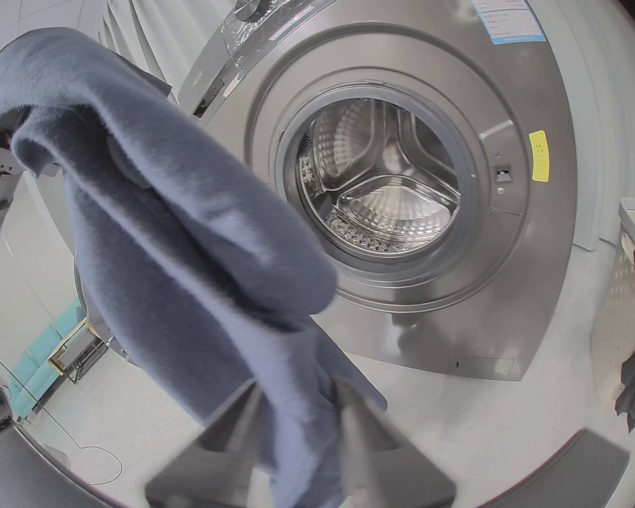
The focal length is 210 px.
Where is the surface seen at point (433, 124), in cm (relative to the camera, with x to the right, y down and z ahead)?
(13.3, -14.7, 19.9)

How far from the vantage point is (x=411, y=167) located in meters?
0.493

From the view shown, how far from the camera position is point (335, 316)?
0.509 m

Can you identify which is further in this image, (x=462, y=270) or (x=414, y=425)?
(x=414, y=425)

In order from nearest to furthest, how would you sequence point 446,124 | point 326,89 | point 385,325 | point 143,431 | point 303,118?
point 446,124 → point 326,89 → point 303,118 → point 385,325 → point 143,431

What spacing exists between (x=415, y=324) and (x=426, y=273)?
132mm

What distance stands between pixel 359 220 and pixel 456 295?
367 mm

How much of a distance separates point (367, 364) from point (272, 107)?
647 mm

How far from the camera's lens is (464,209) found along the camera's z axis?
0.232m

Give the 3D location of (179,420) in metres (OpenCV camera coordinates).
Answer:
(-0.520, 0.641, 0.539)

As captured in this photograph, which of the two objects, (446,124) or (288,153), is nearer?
(446,124)

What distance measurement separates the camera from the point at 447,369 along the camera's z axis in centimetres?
40.1

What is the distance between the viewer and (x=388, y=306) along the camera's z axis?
1.304 feet

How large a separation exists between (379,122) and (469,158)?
13.23 inches

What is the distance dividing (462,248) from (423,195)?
0.311 m

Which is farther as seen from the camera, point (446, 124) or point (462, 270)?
point (462, 270)

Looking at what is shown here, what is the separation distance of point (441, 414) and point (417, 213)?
19.88 inches

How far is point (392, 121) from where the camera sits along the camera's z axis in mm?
442

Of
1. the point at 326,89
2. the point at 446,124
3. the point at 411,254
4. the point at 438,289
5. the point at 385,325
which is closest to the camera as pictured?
the point at 446,124

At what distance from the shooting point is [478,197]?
0.215 meters

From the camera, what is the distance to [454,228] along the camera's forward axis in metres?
0.255

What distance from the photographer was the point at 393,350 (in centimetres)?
46.7

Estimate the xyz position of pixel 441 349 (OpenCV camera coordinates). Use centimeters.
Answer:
(26.8, 19.6, 37.8)
